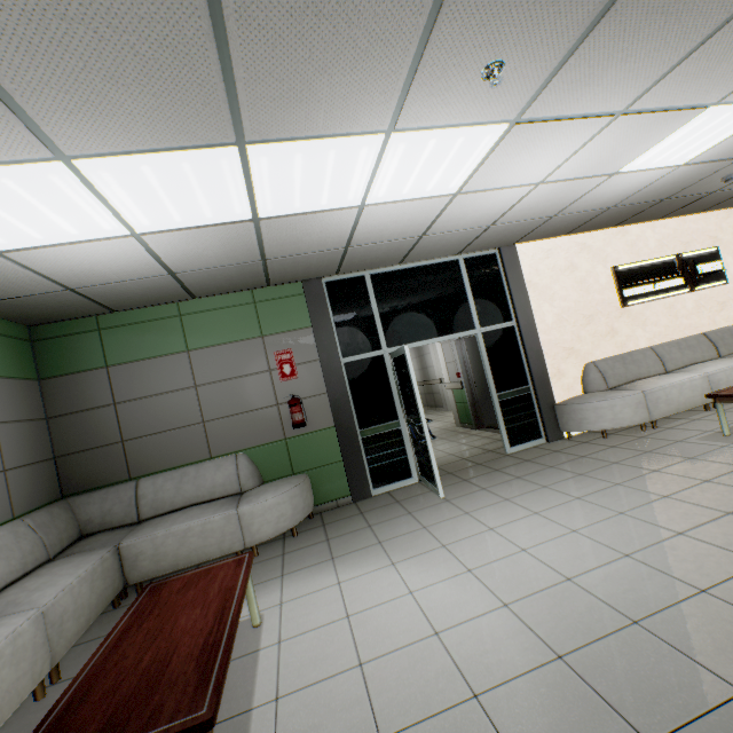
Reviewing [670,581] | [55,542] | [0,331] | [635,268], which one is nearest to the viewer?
[670,581]

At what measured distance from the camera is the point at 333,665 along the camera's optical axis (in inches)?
88.3

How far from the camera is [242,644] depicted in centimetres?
266

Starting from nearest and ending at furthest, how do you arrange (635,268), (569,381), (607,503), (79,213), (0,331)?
(79,213)
(607,503)
(0,331)
(569,381)
(635,268)

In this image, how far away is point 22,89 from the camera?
1661mm

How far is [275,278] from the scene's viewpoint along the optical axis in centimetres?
501

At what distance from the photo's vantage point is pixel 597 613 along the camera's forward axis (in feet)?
7.11

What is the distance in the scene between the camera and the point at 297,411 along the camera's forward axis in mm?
5039

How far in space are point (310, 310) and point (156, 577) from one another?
3798 millimetres

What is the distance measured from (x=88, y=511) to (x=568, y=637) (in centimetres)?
502

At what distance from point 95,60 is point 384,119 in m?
1.55

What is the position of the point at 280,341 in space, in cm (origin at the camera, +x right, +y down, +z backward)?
(-124, -35, -526)

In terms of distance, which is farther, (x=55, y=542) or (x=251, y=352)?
(x=251, y=352)

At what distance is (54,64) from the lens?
1586 mm

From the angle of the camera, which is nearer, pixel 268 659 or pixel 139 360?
pixel 268 659

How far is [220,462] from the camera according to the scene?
15.7ft

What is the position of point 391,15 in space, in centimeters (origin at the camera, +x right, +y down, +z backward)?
(12, -165, -172)

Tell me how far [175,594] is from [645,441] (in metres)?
5.62

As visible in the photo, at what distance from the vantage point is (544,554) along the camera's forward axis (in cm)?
288

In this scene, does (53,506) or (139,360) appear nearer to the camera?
(53,506)

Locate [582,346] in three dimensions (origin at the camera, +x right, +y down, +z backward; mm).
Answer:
(3672, -341, -6234)

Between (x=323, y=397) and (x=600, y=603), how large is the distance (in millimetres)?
3832

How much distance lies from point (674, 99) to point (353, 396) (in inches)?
177
